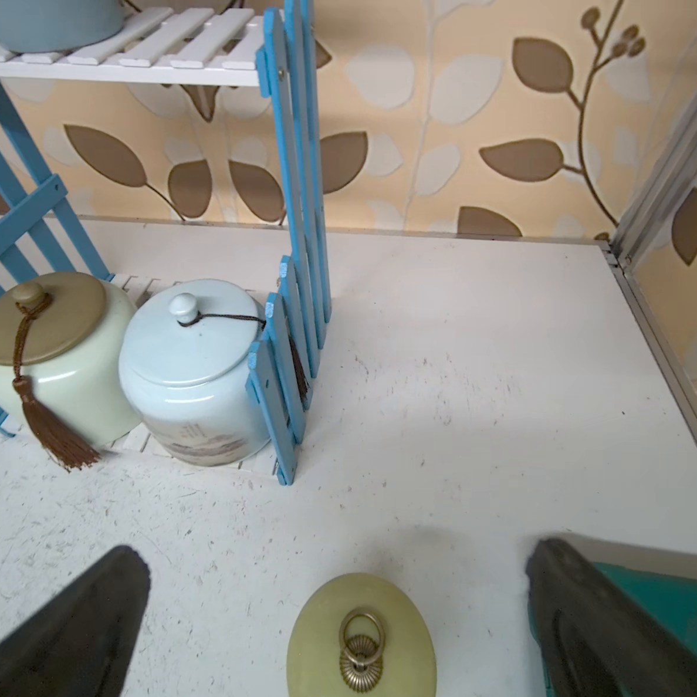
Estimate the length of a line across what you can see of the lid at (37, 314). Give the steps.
Actual size ≈ 5.9 cm
Edge pixels: (25, 283), (55, 357)
Apparent size = √((55 − 25)² + (357 − 283)²) = 80 px
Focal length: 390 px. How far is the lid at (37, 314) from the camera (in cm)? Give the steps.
Depth = focal length × actual size ÷ apparent size = 390 × 5.9 ÷ 80 = 28.8 cm
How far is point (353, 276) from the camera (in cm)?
53.0
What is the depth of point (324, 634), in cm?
21.4
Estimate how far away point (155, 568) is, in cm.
31.9
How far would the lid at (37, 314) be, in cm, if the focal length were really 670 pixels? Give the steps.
Depth = focal length × actual size ÷ apparent size = 670 × 5.9 ÷ 80 = 49.4 cm
